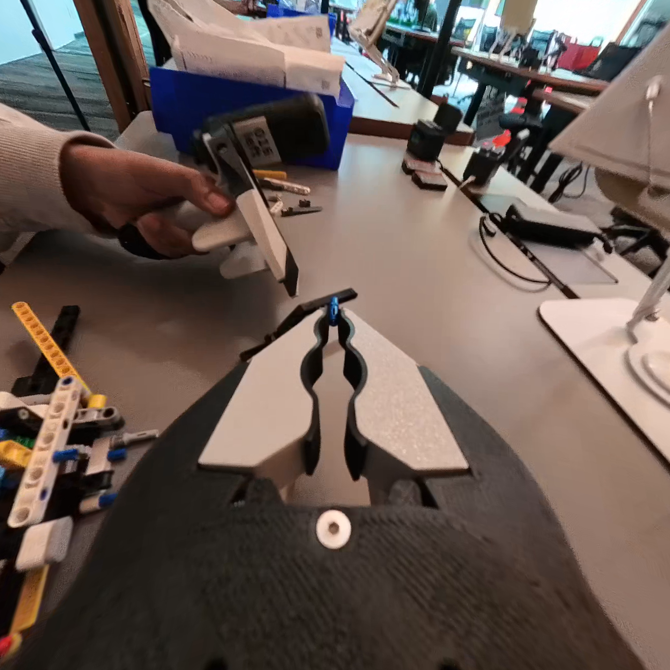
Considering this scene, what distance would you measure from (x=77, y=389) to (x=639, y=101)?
0.436 metres

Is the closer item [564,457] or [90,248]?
[564,457]

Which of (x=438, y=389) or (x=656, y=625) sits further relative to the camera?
(x=656, y=625)

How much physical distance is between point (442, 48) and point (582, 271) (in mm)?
1392

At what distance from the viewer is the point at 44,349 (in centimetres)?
17.9

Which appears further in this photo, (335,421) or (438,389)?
(335,421)

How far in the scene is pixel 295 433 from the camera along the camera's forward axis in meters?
0.071

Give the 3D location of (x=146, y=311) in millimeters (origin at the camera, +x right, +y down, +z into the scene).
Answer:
(-161, -20, 240)

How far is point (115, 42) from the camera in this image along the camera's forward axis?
1.902 feet

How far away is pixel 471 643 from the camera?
3.8cm

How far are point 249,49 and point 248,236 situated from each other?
34.9 cm

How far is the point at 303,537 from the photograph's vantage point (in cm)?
4.9

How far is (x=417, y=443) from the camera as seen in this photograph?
2.72 inches

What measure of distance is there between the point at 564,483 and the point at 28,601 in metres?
0.294

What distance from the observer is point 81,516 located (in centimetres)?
14.8

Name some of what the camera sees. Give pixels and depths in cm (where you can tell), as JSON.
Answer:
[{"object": "blue bin", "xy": [203, 98], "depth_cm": 39.3}, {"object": "half-made model", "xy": [54, 446], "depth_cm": 13.2}, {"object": "small blue pin", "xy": [333, 311]}]

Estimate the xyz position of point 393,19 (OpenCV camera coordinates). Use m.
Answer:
(0.793, -4.278, 3.814)

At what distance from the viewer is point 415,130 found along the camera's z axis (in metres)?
0.599
